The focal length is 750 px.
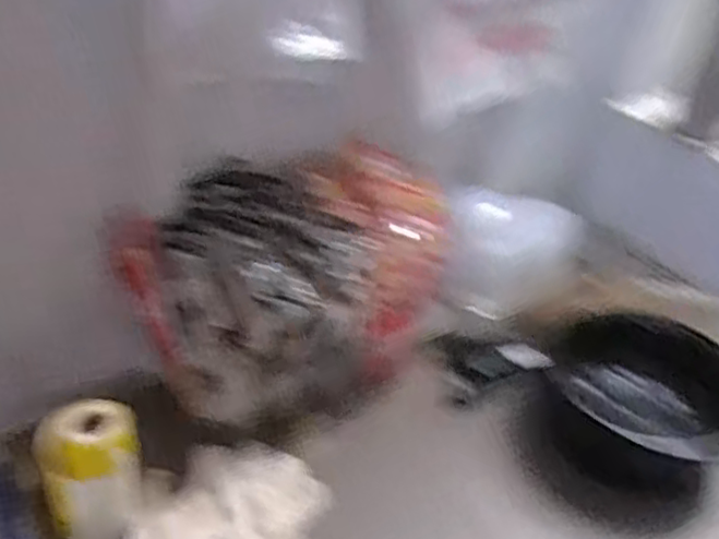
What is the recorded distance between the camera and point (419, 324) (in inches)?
33.80

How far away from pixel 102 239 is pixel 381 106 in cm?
35.4

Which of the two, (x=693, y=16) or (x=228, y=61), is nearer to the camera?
(x=228, y=61)

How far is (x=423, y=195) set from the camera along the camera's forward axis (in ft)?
2.665

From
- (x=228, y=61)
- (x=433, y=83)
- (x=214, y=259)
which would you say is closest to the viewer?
(x=228, y=61)

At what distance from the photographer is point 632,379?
87.6cm

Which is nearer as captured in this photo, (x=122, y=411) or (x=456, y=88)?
(x=122, y=411)

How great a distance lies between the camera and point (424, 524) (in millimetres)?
836

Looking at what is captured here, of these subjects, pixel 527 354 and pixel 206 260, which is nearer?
pixel 206 260

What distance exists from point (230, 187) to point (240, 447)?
0.892 feet

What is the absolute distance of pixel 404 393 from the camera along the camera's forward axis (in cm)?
87.8

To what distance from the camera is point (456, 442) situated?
0.881 metres

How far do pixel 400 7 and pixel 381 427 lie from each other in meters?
0.461

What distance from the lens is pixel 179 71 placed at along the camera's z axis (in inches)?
27.64

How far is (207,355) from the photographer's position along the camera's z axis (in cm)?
73.0

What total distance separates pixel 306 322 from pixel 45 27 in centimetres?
37.5

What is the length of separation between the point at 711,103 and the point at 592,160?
6.25 inches

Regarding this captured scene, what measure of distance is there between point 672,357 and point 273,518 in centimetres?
49.2

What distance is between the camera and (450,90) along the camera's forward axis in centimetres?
87.7

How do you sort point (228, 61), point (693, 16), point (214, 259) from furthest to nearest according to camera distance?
point (693, 16) > point (214, 259) > point (228, 61)

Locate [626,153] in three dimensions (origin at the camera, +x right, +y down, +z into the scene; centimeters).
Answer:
(35.7, -15.5, 100.8)

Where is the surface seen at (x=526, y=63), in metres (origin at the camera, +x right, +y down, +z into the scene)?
(0.195, -0.240, 0.886)

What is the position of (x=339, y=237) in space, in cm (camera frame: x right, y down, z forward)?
(-2.0, -3.3, 77.7)
